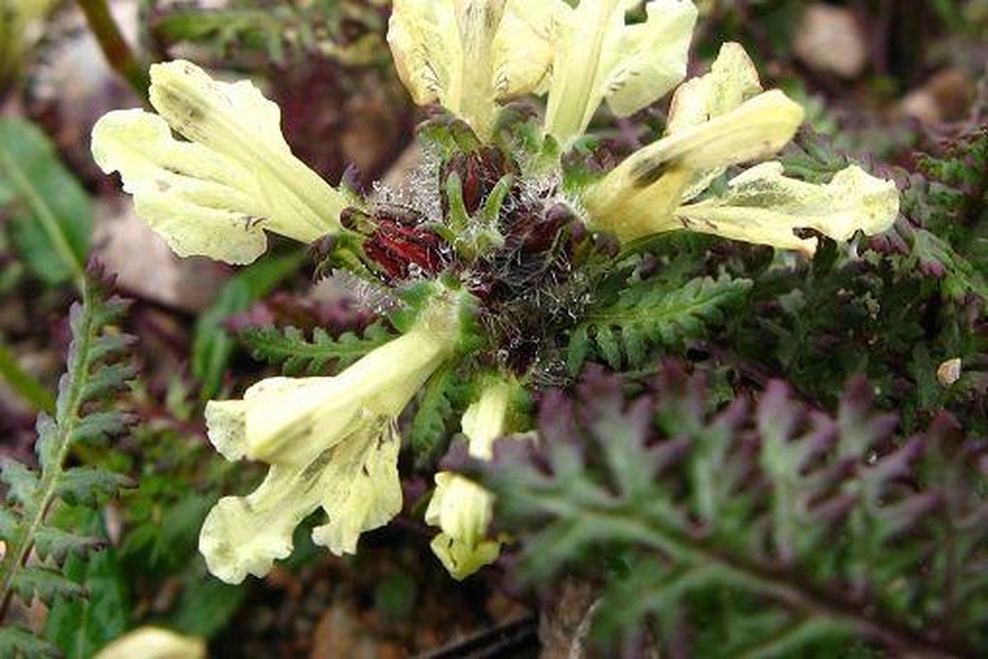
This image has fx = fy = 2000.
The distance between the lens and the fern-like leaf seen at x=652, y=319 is 0.155m.
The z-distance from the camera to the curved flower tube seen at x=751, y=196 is 0.157m.
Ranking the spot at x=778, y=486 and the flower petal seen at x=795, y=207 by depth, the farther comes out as the flower petal seen at x=795, y=207.
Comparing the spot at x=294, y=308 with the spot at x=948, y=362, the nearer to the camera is the spot at x=948, y=362.
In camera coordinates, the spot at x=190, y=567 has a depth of 0.203m.
